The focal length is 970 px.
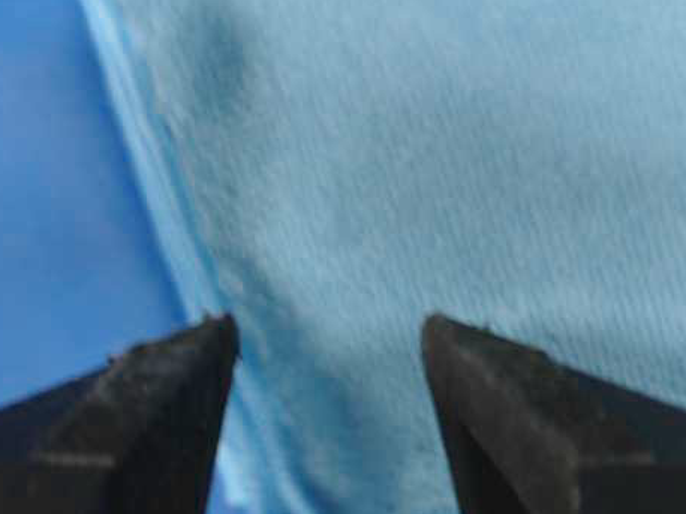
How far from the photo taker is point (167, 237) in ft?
0.649

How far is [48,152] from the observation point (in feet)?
0.673

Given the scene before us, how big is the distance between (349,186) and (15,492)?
4.65 inches

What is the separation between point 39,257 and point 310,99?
6.8cm

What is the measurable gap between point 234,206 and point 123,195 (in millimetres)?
26

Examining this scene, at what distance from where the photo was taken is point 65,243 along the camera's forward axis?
0.204 m

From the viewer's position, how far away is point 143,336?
0.658 feet

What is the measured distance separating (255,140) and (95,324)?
2.05 inches

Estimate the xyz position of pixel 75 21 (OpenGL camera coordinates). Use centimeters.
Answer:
(-5.6, 4.9, -20.4)

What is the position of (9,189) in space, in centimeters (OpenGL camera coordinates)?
(-7.1, 1.4, -20.7)

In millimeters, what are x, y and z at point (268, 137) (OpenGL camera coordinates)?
(-14, 23, -191)

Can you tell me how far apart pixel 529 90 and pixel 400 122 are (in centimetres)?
2.4

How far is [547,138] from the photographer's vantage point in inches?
7.21

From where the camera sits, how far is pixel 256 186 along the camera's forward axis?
0.631 feet

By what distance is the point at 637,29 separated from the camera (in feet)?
0.597

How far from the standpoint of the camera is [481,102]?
0.185 m

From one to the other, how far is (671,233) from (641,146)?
1.7cm

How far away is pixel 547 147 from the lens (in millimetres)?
183
